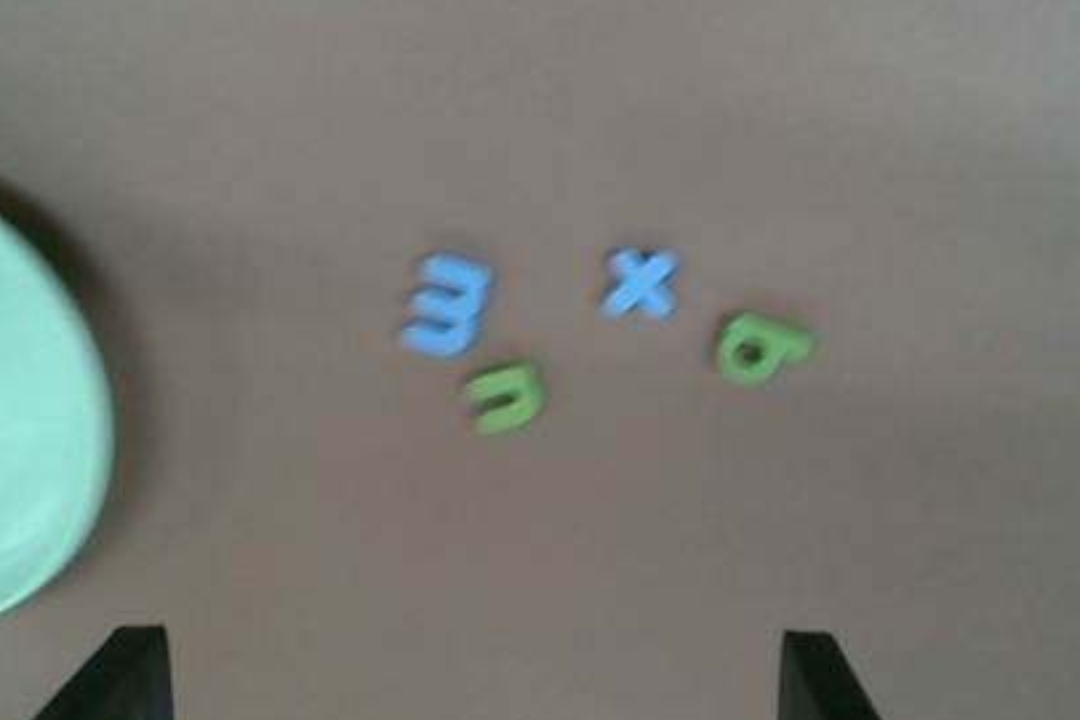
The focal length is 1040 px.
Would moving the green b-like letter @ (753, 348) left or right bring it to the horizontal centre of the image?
left
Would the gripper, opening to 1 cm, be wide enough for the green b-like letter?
Nope.
